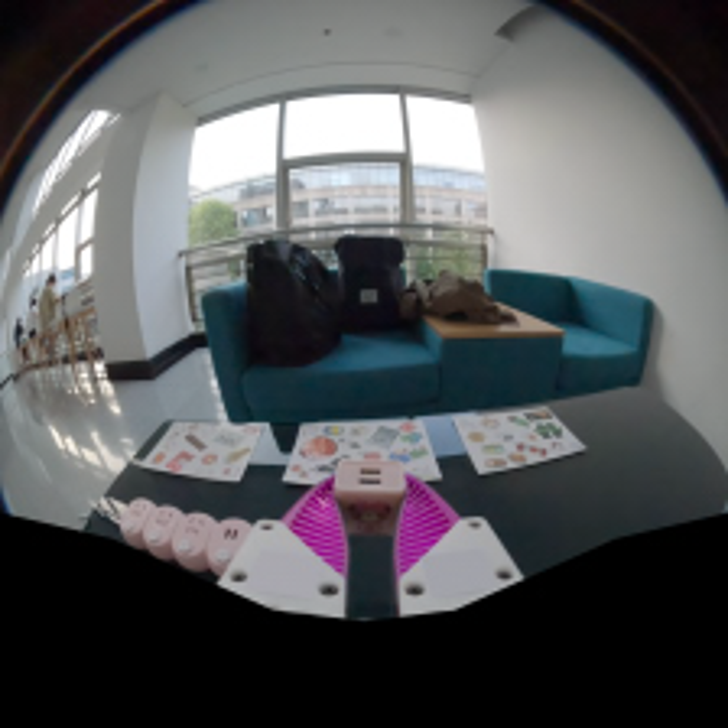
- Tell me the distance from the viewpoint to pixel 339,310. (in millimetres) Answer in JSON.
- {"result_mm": 1082}
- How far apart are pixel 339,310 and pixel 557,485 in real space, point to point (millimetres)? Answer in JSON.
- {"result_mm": 945}
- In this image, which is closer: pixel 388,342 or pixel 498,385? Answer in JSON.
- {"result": "pixel 498,385"}
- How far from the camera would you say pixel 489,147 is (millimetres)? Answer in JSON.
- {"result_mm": 1991}
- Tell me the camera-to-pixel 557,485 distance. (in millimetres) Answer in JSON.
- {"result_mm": 287}
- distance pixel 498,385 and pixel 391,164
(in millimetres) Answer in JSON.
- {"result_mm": 2628}
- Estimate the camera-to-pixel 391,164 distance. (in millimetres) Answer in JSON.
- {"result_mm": 2383}
